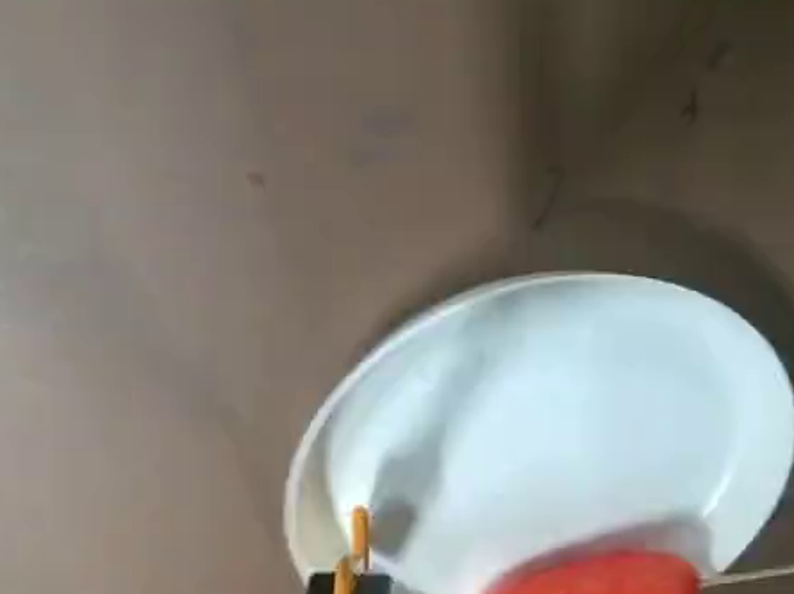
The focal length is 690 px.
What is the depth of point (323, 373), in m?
0.23
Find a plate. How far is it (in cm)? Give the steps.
Position in the image: (570, 414)
Edge pixels: (288, 536), (783, 366)
Apparent size = √((783 − 288)² + (536 − 366)²) = 523 px
Real size ≈ 17.9 cm
Distance = focal length × real size ÷ apparent size = 690 × 17.9 ÷ 523 = 23.6 cm
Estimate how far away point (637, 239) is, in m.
0.21
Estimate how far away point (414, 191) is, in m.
0.20
